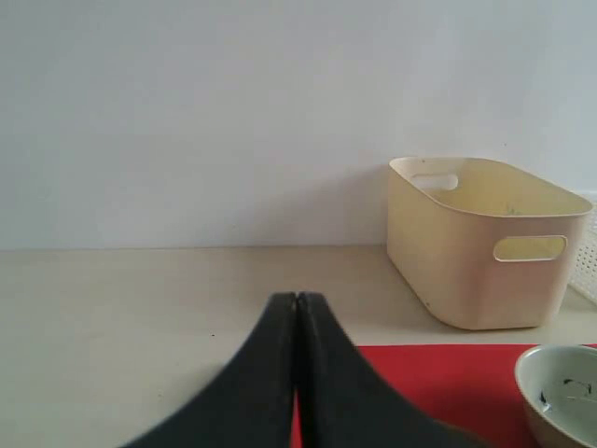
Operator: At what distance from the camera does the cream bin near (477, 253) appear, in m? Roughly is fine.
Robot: 0.47 m
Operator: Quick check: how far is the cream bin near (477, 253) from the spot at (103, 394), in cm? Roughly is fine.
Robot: 38 cm
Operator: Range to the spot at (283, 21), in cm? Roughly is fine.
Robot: 58 cm
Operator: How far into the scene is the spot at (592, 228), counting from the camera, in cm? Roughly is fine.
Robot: 58 cm
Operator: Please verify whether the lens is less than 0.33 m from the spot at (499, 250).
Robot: no
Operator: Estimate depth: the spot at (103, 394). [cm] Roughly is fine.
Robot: 41 cm
